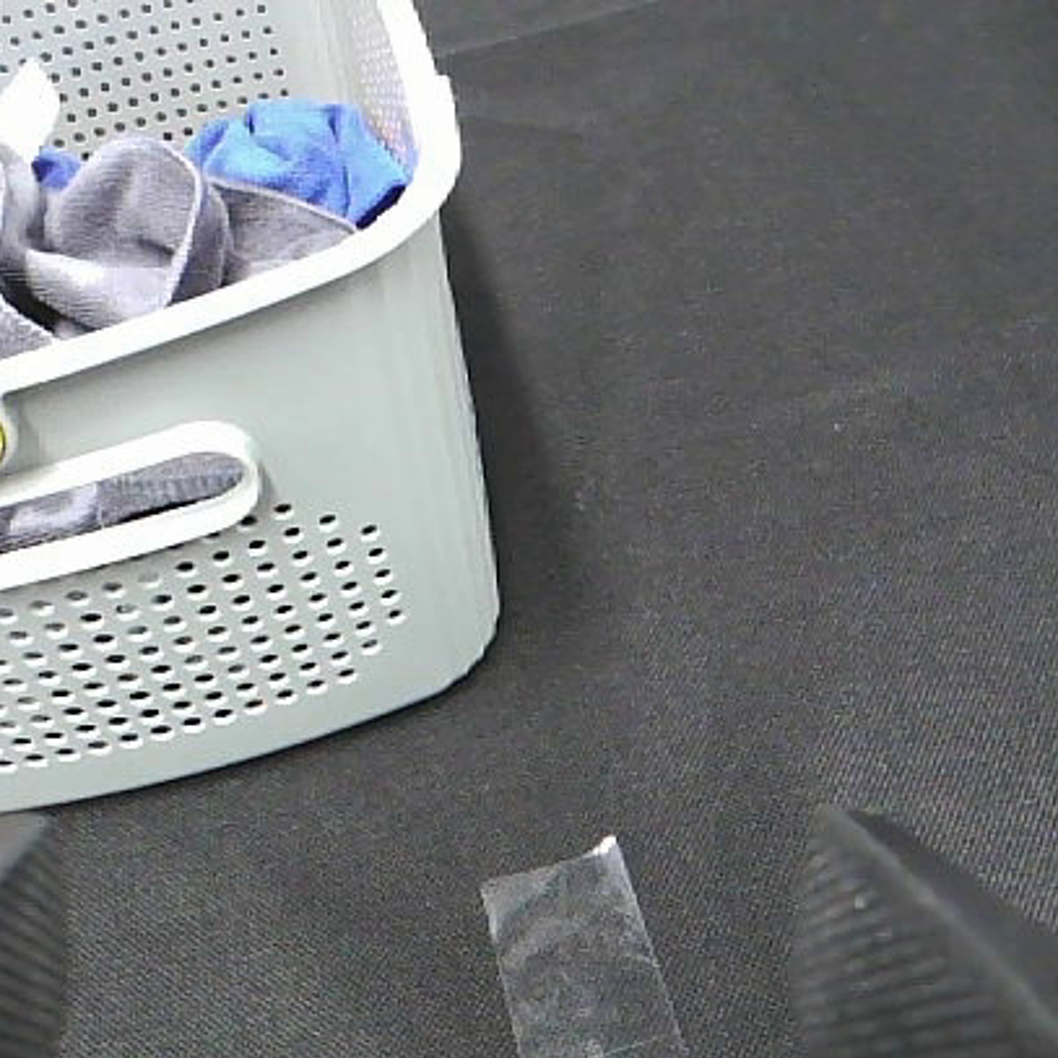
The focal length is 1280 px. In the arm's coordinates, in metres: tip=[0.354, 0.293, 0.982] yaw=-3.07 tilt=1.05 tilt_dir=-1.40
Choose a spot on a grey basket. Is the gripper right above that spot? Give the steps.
Grey basket: pixel (149, 627)
Where the gripper would land: below the picture
Offset right in the picture ≈ -0.106 m
Offset up in the picture ≈ 0.164 m
Picture right, in the arm's axes = (cos(yaw), sin(yaw)) = (cos(-3.07), sin(-3.07)) = (-0.997, -0.072)
Picture up, in the arm's axes = (-sin(yaw), cos(yaw)) = (0.072, -0.997)
Move = offset right × picture right + offset up × picture up = -0.106 × (-0.997, -0.072) + 0.164 × (0.072, -0.997) = (0.117, -0.156) m
Target = tip + move = (0.354, 0.293) + (0.117, -0.156) = (0.471, 0.137) m
Length of the move = √(0.117² + (-0.156)²) = 0.195 m
Lined up (within 0.02 m)? 0.195 ≥ 0.02, so no
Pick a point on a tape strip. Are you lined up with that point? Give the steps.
Tape strip: pixel (606, 1038)
Where the gripper would land: below the picture
Offset right in the picture ≈ 0.012 m
Offset up in the picture ≈ 0.071 m
Picture right, in the arm's axes = (cos(yaw), sin(yaw)) = (cos(-3.07), sin(-3.07)) = (-0.997, -0.072)
Picture up, in the arm's axes = (-sin(yaw), cos(yaw)) = (0.072, -0.997)
Move = offset right × picture right + offset up × picture up = 0.012 × (-0.997, -0.072) + 0.071 × (0.072, -0.997) = (-0.007, -0.072) m
Target = tip + move = (0.354, 0.293) + (-0.007, -0.072) = (0.347, 0.221) m
Length of the move = √((-0.007)² + (-0.072)²) = 0.072 m
Lined up (within 0.02 m)? 0.072 ≥ 0.02, so no
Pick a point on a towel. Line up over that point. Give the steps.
Towel: pixel (94, 235)
Where the gripper would land: below the picture
Offset right in the picture ≈ -0.153 m
Offset up in the picture ≈ 0.351 m
Picture right, in the arm's axes = (cos(yaw), sin(yaw)) = (cos(-3.07), sin(-3.07)) = (-0.997, -0.072)
Picture up, in the arm's axes = (-sin(yaw), cos(yaw)) = (0.072, -0.997)
Move = offset right × picture right + offset up × picture up = -0.153 × (-0.997, -0.072) + 0.351 × (0.072, -0.997) = (0.178, -0.339) m
Target = tip + move = (0.354, 0.293) + (0.178, -0.339) = (0.532, -0.046) m
Length of the move = √(0.178² + (-0.339)²) = 0.383 m
Lined up already (within 0.02 m)? 0.383 ≥ 0.02, so no
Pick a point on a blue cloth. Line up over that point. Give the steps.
Blue cloth: pixel (292, 154)
Where the gripper would land: below the picture
Offset right in the picture ≈ -0.082 m
Offset up in the picture ≈ 0.398 m
Picture right, in the arm's axes = (cos(yaw), sin(yaw)) = (cos(-3.07), sin(-3.07)) = (-0.997, -0.072)
Picture up, in the arm's axes = (-sin(yaw), cos(yaw)) = (0.072, -0.997)
Move = offset right × picture right + offset up × picture up = -0.082 × (-0.997, -0.072) + 0.398 × (0.072, -0.997) = (0.110, -0.391) m
Target = tip + move = (0.354, 0.293) + (0.110, -0.391) = (0.464, -0.098) m
Length of the move = √(0.110² + (-0.391)²) = 0.406 m
Lined up already (within 0.02 m)? 0.406 ≥ 0.02, so no
